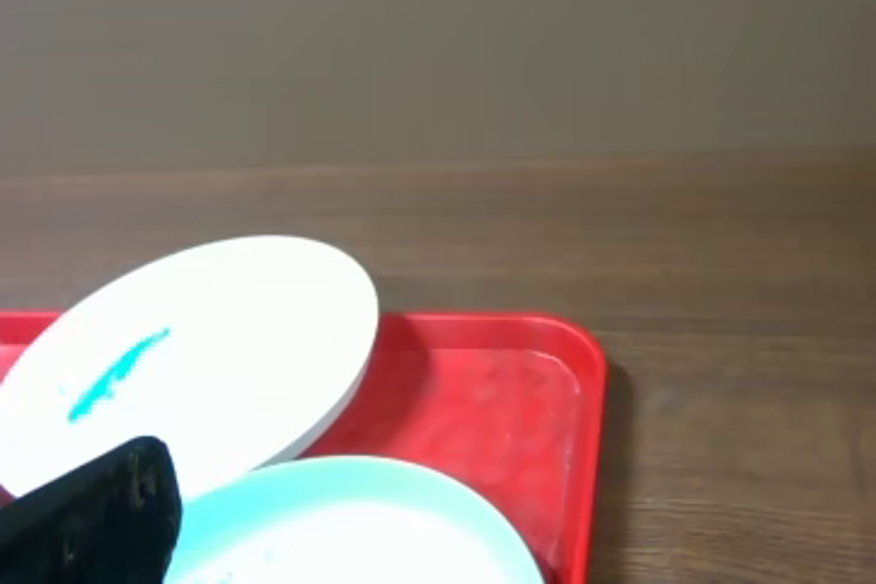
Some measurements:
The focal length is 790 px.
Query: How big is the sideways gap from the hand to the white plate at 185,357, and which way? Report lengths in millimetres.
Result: left 197 millimetres
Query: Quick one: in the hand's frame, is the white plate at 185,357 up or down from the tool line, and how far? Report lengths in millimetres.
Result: down 181 millimetres
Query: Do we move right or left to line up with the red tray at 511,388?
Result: left
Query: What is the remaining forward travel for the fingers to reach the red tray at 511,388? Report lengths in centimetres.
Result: approx. 23.6 centimetres
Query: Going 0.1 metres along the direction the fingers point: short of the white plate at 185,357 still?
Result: yes
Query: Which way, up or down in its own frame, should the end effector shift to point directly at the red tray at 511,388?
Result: down
